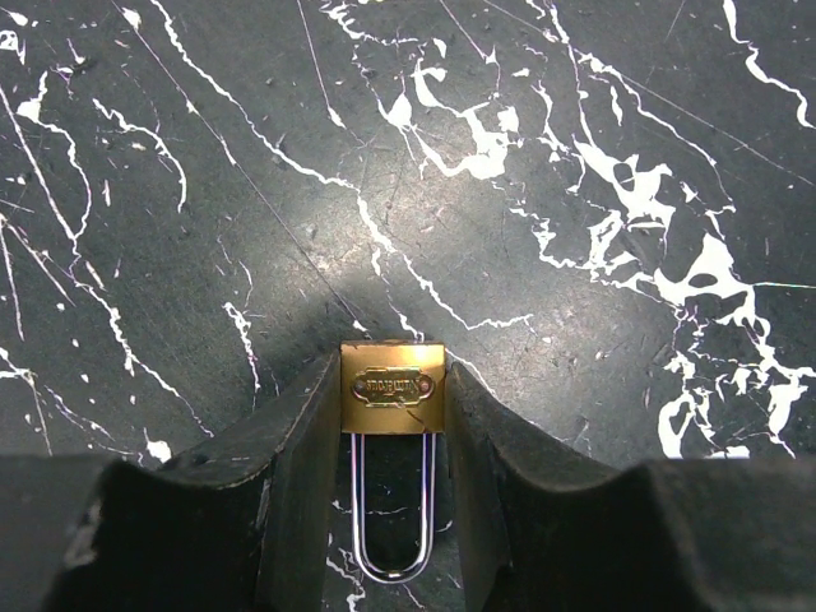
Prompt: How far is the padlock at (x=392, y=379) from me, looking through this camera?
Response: 13.9 centimeters

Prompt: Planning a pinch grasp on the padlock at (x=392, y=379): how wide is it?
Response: 2.5 centimeters

